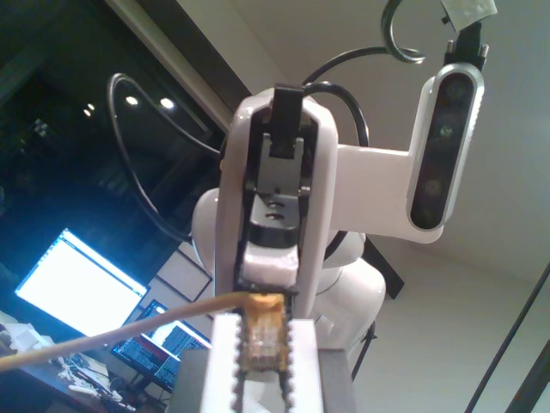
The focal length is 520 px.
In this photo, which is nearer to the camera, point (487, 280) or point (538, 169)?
point (538, 169)

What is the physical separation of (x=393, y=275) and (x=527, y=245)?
0.992 metres

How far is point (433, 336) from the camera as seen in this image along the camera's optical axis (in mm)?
3277

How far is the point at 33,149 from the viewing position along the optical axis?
3.225m

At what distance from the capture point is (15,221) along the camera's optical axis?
3.187m

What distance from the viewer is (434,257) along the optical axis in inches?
147.14

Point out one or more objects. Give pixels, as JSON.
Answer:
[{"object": "cable", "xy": [102, 340]}]

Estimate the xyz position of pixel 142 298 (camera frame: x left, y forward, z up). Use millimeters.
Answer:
(640, 2519, -424)

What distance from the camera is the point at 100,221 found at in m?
3.425

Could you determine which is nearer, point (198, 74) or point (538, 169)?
point (538, 169)

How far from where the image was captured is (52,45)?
3.159 metres

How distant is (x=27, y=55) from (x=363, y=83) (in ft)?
6.416

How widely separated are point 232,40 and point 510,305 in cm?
224.8

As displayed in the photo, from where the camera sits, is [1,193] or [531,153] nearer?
[531,153]

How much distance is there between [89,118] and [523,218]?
8.687 ft

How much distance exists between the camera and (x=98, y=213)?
134.62 inches

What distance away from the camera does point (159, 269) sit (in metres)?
3.327

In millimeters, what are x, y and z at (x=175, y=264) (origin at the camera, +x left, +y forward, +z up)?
(634, 3323, -343)
